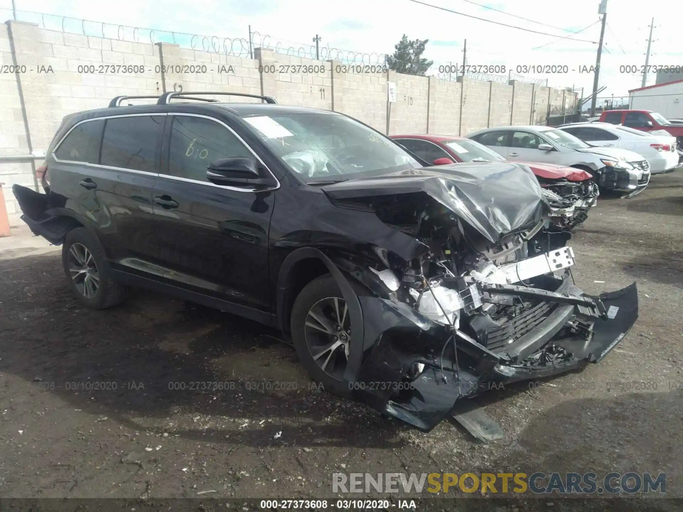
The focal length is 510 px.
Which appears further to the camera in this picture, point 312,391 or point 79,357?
point 79,357

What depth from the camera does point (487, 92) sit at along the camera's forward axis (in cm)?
2581

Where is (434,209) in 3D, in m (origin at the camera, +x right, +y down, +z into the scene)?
(0.54, -0.27, 2.98)

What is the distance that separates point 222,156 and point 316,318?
1.46 metres

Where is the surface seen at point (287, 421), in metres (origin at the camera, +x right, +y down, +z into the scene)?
(-0.34, 1.04, 3.18)

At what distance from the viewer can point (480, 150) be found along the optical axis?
8.72 m

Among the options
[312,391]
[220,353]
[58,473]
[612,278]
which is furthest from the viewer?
[612,278]

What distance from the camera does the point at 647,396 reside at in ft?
11.2

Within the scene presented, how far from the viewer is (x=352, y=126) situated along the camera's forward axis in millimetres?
4559

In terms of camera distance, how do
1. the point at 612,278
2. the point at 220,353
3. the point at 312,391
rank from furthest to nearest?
1. the point at 612,278
2. the point at 220,353
3. the point at 312,391

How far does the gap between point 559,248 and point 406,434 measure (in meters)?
1.95

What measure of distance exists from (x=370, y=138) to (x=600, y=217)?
274 inches

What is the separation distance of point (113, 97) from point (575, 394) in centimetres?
1069

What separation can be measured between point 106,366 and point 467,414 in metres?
2.77

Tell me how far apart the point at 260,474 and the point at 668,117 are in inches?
1426

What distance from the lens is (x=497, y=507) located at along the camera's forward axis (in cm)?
249

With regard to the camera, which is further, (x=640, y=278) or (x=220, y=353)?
(x=640, y=278)

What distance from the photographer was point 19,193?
209 inches

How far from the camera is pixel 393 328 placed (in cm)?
278

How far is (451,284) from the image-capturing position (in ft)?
10.3

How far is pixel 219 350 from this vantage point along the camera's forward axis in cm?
422

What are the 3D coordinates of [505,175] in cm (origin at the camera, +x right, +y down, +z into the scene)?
(118, -58, 366)
